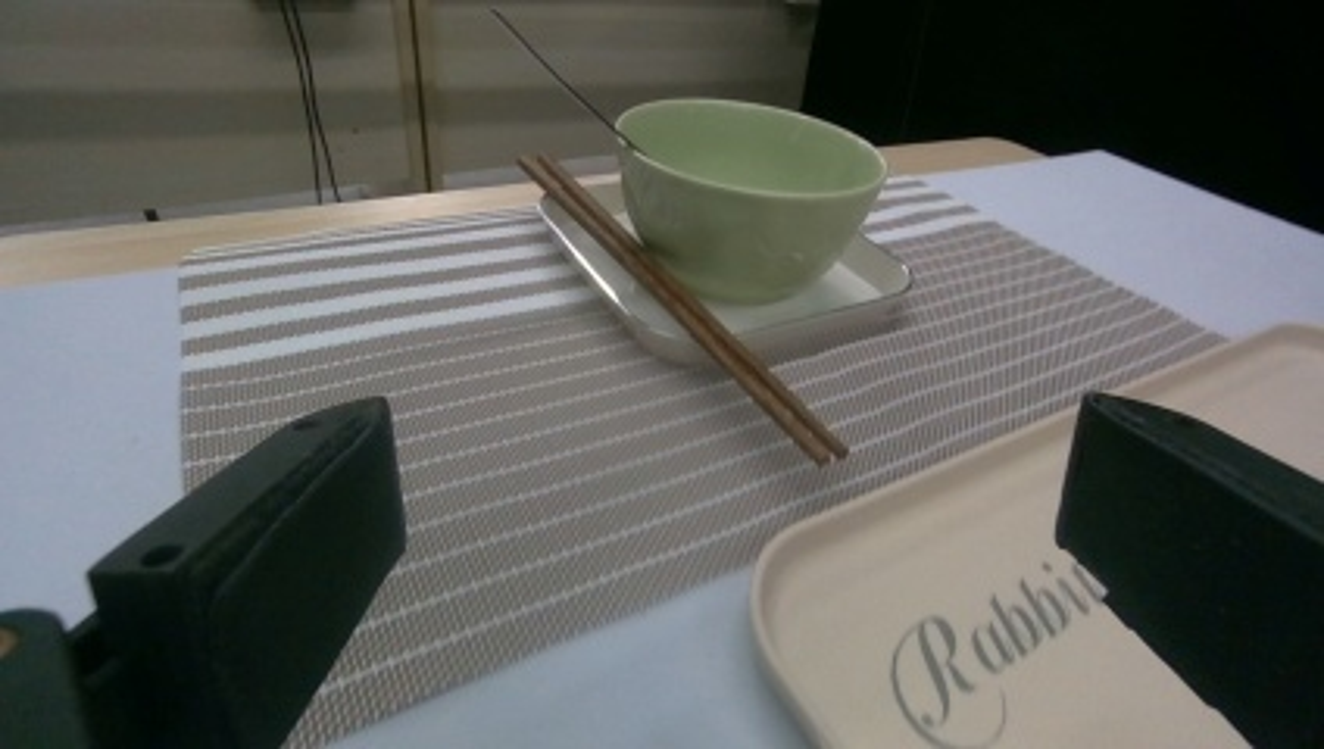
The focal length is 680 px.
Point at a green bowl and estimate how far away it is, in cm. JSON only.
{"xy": [732, 216], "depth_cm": 26.2}
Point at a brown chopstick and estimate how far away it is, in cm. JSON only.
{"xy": [785, 407], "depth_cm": 23.5}
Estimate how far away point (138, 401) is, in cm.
22.7
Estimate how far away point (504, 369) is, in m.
0.261
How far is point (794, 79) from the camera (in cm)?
181.5
